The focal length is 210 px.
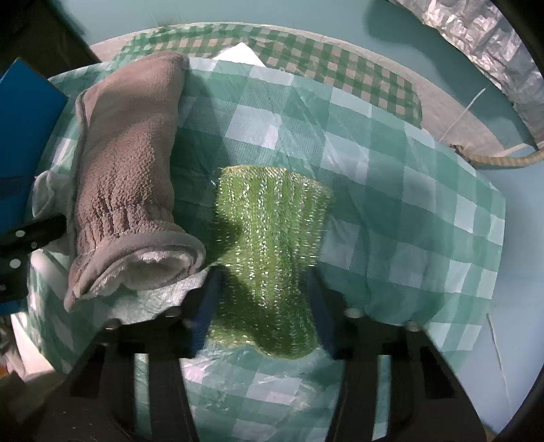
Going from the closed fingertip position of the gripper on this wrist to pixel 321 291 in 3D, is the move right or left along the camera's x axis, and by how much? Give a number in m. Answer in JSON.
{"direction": "right", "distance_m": 0.025}

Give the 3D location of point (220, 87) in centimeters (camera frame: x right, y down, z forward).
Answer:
(-3.3, -10.2, 13.6)

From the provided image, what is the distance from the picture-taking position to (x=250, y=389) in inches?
4.50

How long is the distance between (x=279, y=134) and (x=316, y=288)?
9.8cm

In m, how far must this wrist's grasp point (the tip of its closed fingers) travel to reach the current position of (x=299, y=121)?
0.11

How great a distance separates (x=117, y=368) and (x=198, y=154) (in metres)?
0.13

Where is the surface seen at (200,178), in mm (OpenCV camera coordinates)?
(-40, -27, 129)

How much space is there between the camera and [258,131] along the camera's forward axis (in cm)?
13.2

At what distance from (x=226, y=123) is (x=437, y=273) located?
19.9cm

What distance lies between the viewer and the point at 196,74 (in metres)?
0.14

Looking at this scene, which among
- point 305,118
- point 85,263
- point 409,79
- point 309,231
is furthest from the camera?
point 409,79

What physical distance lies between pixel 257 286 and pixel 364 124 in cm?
13.6

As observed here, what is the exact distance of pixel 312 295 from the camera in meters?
0.10

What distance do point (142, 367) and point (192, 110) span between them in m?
0.20

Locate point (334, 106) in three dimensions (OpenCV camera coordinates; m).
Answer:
(0.053, -0.085, 0.134)

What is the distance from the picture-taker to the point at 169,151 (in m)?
0.09

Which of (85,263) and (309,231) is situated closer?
(85,263)

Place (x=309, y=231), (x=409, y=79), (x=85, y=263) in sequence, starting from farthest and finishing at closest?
(x=409, y=79)
(x=309, y=231)
(x=85, y=263)

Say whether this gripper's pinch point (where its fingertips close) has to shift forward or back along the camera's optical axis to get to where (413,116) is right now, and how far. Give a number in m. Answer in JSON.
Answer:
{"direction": "forward", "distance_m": 0.328}

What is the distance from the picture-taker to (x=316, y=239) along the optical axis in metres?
0.12

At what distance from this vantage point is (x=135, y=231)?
68 mm

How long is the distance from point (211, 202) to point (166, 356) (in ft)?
0.31

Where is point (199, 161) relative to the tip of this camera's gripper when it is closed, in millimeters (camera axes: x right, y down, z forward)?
(-44, -75, 1)

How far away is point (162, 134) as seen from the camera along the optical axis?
0.09m

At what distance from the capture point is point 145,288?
4.56 inches

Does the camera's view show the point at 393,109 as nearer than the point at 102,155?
No

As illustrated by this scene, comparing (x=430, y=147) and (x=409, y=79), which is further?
(x=409, y=79)
